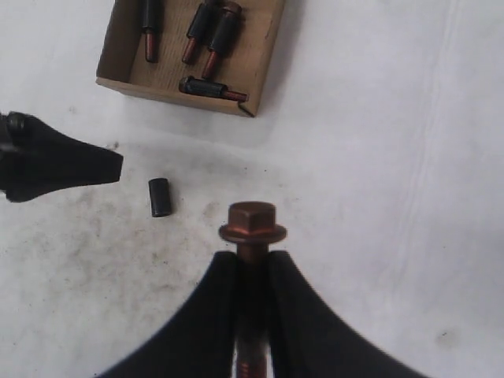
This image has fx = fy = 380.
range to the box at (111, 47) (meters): 0.38
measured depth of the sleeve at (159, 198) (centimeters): 35
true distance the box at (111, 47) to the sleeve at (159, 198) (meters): 0.16
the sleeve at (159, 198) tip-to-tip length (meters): 0.04
